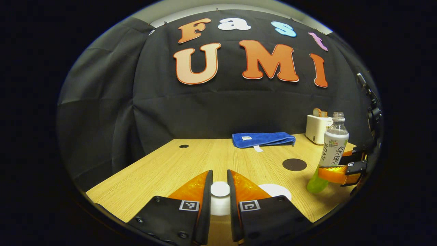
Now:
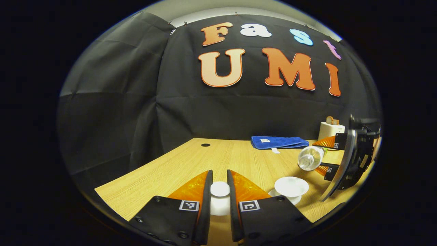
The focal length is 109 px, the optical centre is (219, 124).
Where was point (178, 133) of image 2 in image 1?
[157, 135]
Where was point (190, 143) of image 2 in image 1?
[169, 145]
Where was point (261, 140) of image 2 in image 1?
[243, 138]
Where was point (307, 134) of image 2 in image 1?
[292, 128]
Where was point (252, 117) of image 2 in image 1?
[231, 113]
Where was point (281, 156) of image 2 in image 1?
[263, 155]
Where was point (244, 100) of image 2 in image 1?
[222, 96]
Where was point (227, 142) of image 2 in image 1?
[207, 142]
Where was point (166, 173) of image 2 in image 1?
[139, 178]
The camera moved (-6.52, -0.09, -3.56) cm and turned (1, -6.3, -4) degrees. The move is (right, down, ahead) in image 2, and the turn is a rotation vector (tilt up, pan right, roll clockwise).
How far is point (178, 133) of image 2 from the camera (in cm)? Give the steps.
Match in image 1: (157, 135)
Lens distortion: too large to triangulate
Depth by eye ≈ 76.7 cm
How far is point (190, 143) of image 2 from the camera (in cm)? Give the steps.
Match in image 1: (169, 145)
Lens distortion: too large to triangulate
Depth by eye ≈ 69.1 cm
